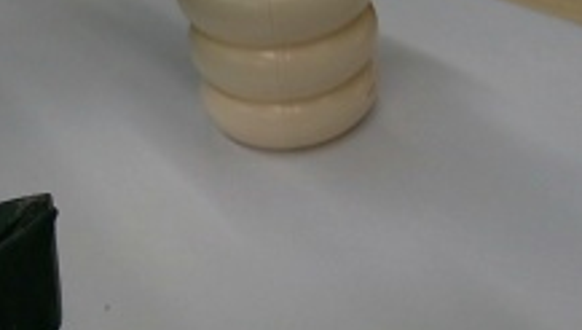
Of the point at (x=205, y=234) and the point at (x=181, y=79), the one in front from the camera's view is the point at (x=205, y=234).
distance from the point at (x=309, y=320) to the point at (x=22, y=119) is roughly 24 centimetres
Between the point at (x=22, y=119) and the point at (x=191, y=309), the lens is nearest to the point at (x=191, y=309).
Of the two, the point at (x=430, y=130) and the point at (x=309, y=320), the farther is the point at (x=430, y=130).
